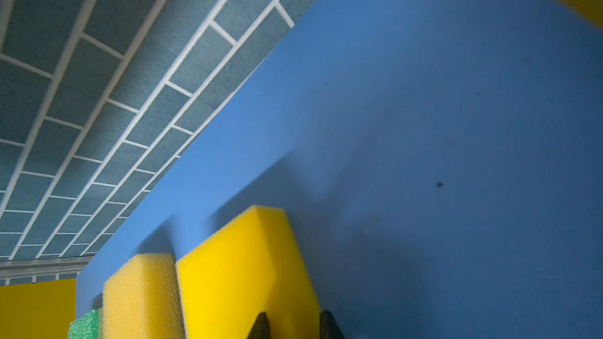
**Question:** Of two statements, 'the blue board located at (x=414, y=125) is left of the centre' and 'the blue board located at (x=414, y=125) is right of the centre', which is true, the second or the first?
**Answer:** the second

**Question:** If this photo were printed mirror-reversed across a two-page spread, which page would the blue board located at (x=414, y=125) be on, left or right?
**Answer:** left

